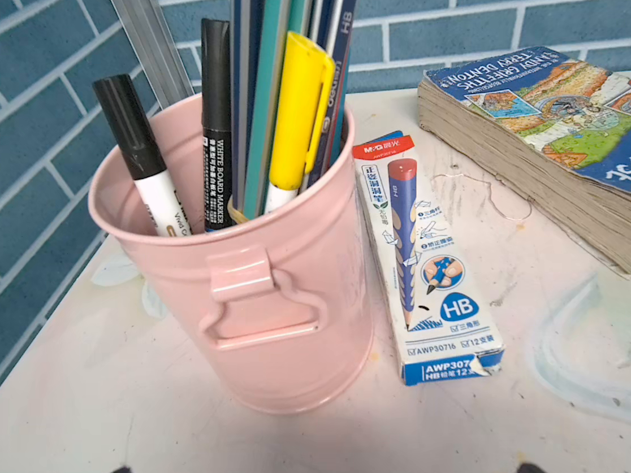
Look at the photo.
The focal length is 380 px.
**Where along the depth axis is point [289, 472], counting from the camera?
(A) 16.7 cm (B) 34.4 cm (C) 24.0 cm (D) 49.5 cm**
A

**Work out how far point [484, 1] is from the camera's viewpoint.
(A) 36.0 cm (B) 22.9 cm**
A

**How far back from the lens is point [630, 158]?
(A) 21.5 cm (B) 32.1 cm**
A

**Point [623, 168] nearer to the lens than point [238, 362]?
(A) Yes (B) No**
B

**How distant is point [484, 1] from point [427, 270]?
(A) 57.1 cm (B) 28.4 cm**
B

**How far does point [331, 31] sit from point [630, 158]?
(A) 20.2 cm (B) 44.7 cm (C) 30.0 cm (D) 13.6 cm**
A

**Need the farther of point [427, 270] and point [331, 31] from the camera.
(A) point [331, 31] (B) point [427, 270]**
B

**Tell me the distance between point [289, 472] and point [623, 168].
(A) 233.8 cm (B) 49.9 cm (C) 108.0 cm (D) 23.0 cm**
D

